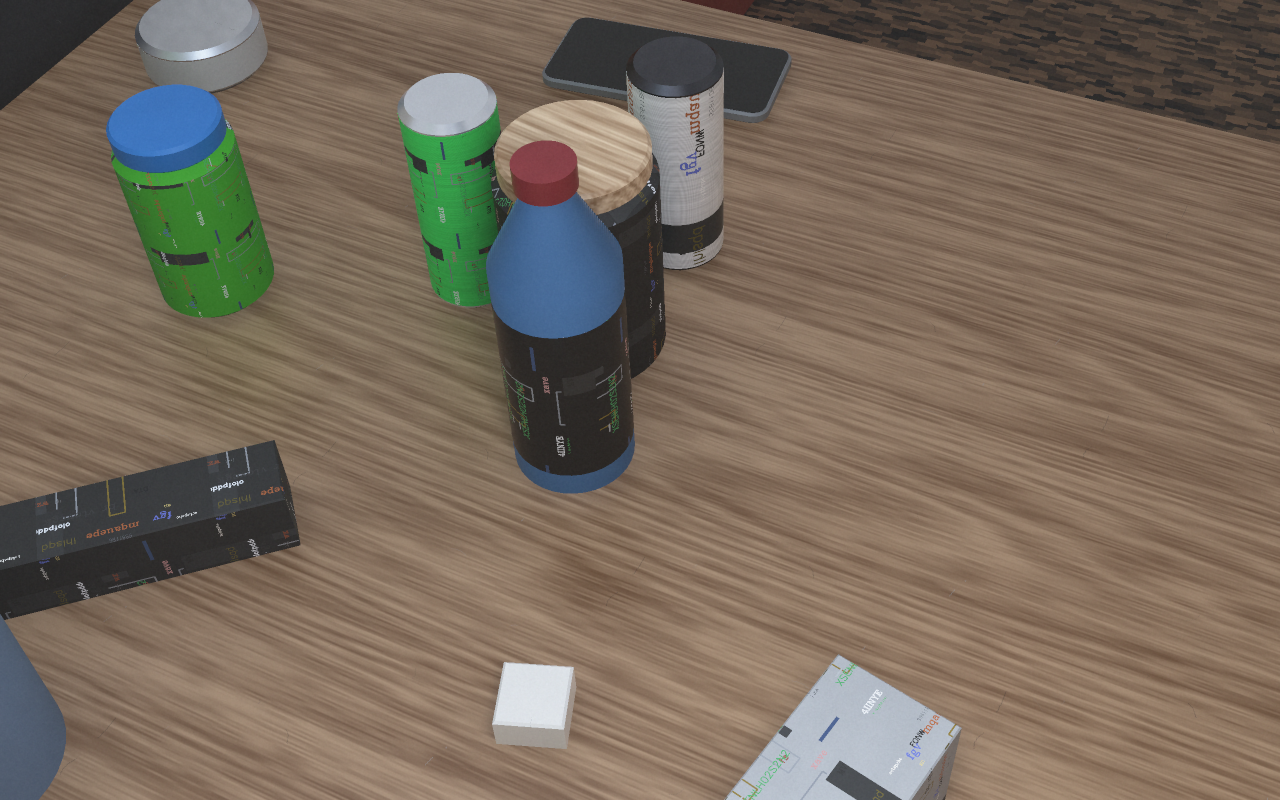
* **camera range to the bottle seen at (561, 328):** 0.701 meters
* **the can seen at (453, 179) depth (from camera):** 0.811 meters
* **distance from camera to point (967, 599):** 0.738 meters
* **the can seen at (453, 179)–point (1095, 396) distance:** 0.367 meters
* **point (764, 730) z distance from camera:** 0.695 meters
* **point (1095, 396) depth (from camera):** 0.823 meters
